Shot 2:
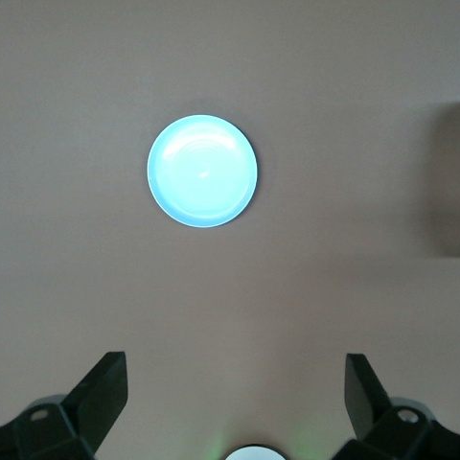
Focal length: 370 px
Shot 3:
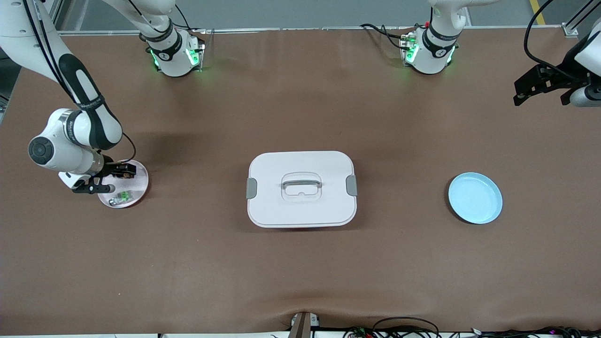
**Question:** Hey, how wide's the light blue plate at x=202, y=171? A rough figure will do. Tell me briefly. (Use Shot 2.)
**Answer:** 18 cm wide.

